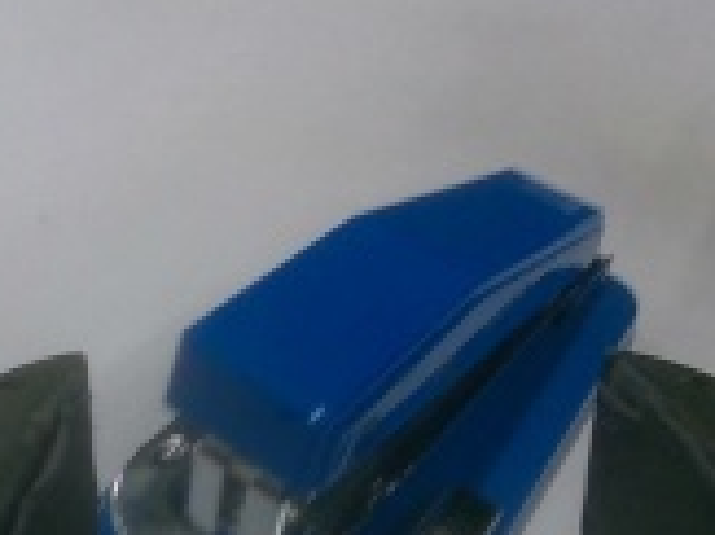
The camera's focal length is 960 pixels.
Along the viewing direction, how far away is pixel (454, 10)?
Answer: 35.9 cm
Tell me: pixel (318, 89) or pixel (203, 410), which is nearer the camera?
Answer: Pixel (203, 410)
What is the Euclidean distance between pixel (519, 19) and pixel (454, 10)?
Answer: 2.4 cm
